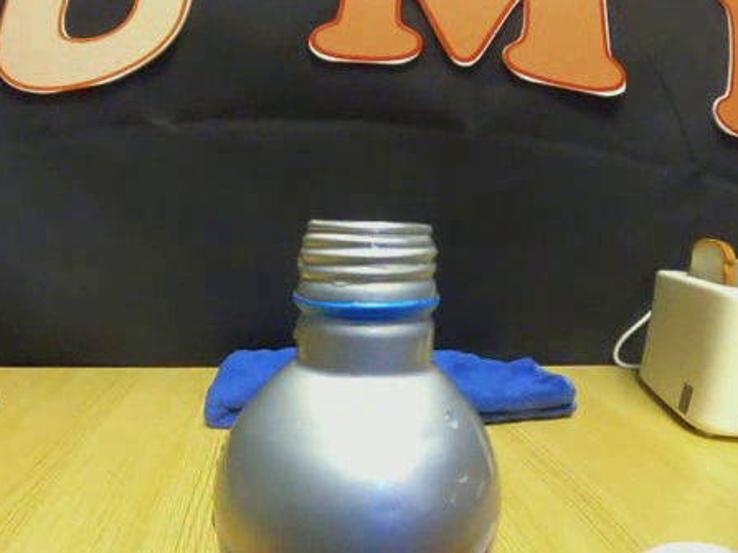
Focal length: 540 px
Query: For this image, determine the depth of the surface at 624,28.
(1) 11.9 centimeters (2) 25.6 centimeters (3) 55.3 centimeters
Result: 3
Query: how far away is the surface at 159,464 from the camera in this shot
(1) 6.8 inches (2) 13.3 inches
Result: 2
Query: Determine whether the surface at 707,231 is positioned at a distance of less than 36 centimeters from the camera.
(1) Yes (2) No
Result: 2
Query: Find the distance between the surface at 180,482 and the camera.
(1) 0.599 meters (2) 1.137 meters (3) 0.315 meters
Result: 3
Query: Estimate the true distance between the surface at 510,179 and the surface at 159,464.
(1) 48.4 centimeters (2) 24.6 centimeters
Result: 1
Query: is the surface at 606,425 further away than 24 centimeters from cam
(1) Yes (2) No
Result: 1
